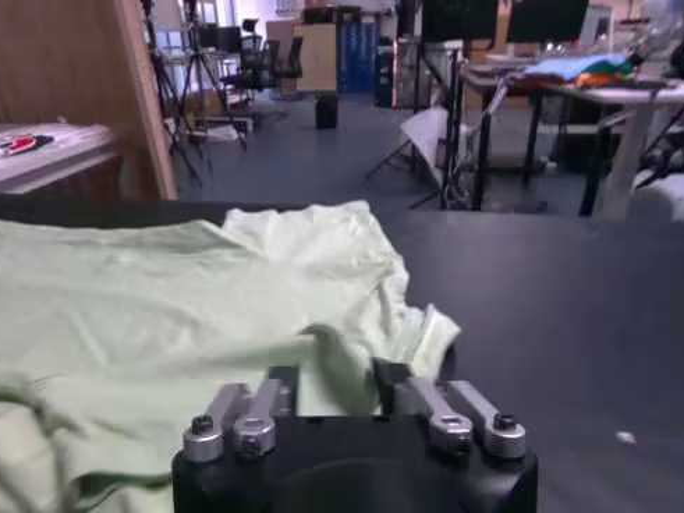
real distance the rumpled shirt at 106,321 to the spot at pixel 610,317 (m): 0.37
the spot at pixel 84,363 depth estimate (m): 0.28
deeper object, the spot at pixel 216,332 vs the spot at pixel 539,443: spot at pixel 216,332
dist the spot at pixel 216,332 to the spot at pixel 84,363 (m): 0.08
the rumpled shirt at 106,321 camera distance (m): 0.32
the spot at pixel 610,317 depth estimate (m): 0.35
